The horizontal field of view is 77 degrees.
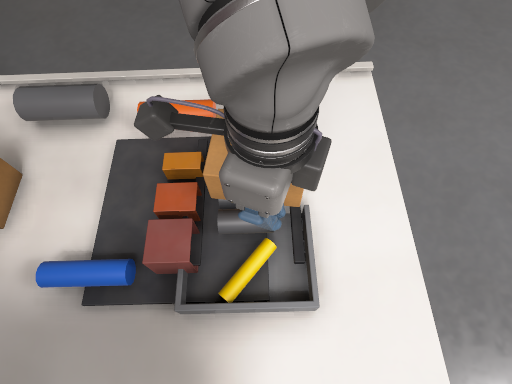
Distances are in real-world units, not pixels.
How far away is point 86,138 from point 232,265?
363mm

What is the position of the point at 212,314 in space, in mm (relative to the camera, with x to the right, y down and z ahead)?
(-60, 168, 442)

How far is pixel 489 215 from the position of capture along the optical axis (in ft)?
4.264

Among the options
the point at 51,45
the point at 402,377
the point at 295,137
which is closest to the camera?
the point at 295,137

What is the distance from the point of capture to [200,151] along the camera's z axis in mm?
544

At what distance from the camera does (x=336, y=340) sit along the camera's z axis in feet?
1.389

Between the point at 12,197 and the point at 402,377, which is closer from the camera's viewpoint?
the point at 402,377

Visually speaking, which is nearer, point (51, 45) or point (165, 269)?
point (165, 269)

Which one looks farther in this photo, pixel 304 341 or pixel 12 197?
pixel 12 197

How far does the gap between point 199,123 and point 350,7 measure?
14.4 centimetres

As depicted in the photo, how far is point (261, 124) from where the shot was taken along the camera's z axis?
183 millimetres

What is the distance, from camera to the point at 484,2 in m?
1.902

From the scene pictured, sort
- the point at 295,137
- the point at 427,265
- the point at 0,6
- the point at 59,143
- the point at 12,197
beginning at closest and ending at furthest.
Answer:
the point at 295,137
the point at 12,197
the point at 59,143
the point at 427,265
the point at 0,6

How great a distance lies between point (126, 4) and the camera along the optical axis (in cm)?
199.1

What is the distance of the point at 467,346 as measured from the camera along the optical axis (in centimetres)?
109.0

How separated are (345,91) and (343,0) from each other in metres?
0.527

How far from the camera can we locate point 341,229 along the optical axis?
0.492 m

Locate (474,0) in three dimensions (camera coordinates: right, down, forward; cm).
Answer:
(130.0, -113.9, 191.3)

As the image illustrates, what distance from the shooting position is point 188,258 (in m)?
0.406

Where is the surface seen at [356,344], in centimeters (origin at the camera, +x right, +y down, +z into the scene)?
(13.1, 19.9, 42.0)

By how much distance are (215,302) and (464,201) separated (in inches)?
50.50

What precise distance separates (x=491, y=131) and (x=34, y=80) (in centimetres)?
174.7

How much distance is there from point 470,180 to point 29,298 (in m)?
1.554
